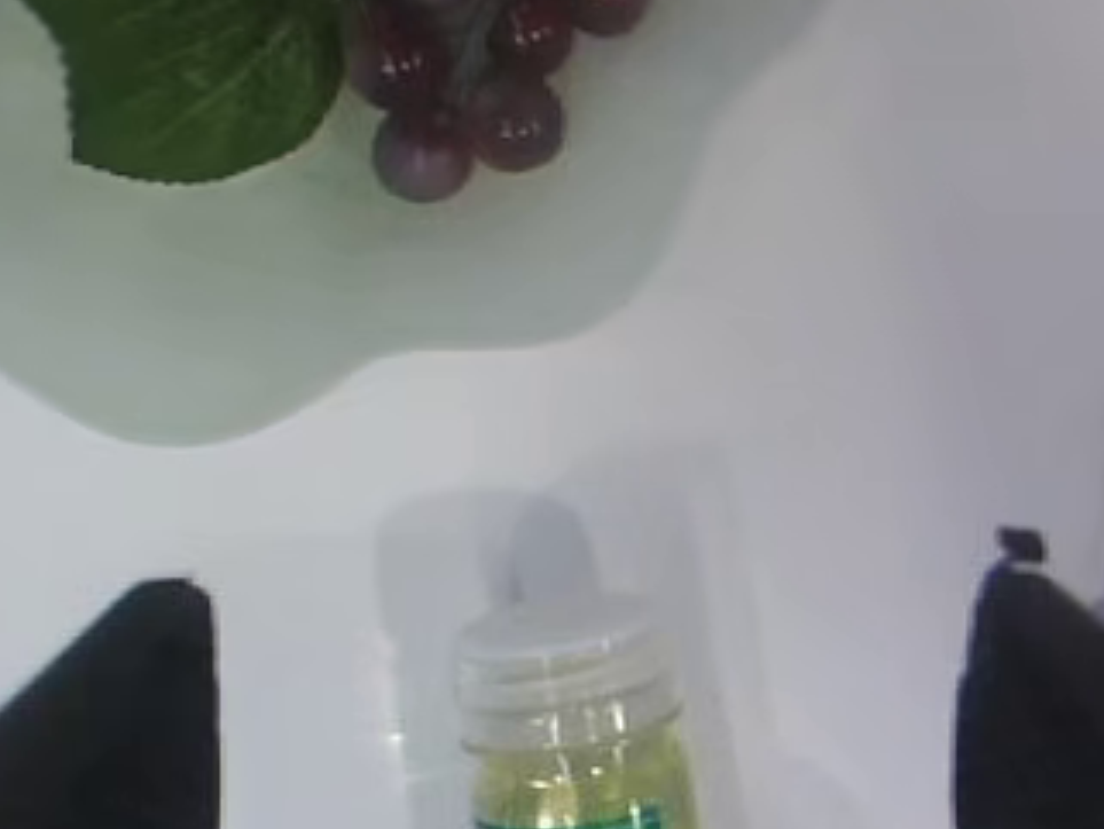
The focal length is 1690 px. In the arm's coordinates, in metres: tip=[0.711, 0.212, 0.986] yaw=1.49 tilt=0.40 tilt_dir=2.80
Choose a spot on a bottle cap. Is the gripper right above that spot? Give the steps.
Bottle cap: at (565, 682)
Spot straight below the gripper: (455, 430)
Gap right in the picture ≈ 0.018 m
Gap up in the picture ≈ -0.042 m
Picture right, in the arm's axes = (cos(yaw), sin(yaw)) = (cos(1.49), sin(1.49)) = (0.081, 0.997)
Picture up, in the arm's axes = (-sin(yaw), cos(yaw)) = (-0.997, 0.081)
Move = gap right × picture right + gap up × picture up = 0.018 × (0.081, 0.997) + (-0.042) × (-0.997, 0.081) = (0.043, 0.015) m
New position = tip + move = (0.711, 0.212) + (0.043, 0.015) = (0.754, 0.227) m
Distance to move = √(0.043² + 0.015²) = 0.046 m
Lined up (within 0.02 m)? 0.046 ≥ 0.02, so no
